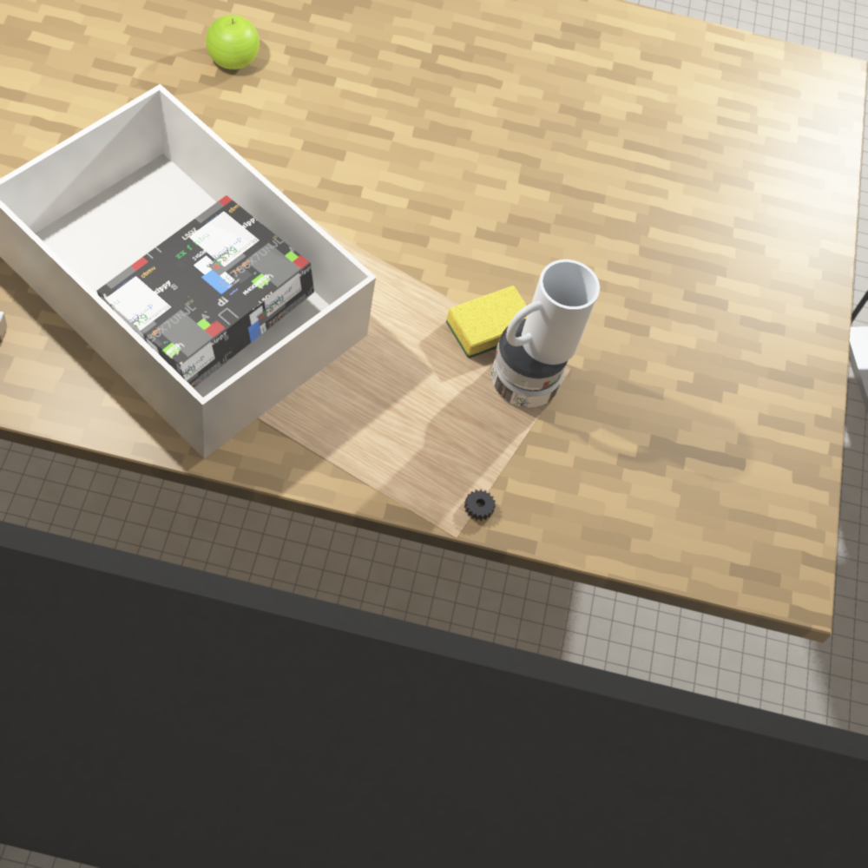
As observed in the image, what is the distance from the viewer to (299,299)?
1.641 meters

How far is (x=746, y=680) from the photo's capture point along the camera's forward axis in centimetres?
224.1

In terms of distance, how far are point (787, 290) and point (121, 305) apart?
85.6 cm

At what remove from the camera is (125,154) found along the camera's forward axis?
1.730 m

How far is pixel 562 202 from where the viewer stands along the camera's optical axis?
6.036 ft

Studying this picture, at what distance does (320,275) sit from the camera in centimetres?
167.4

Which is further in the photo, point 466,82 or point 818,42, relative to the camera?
point 818,42

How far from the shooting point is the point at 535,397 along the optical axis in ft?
5.404

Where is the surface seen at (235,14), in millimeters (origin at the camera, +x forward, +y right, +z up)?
(1935, -278, 587)

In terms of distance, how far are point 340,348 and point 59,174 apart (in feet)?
1.300

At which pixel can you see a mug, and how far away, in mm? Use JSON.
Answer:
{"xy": [553, 320], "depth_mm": 1550}

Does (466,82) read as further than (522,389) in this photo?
Yes

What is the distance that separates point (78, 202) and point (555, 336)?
62.7cm

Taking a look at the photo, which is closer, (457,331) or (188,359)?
(188,359)

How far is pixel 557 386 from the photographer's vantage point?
1.655 meters

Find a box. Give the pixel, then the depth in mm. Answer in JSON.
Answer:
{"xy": [210, 289], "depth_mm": 1590}

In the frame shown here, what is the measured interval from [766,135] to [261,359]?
85.7cm

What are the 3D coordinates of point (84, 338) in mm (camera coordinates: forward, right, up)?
(1634, -413, 113)

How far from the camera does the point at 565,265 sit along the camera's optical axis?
5.125 feet
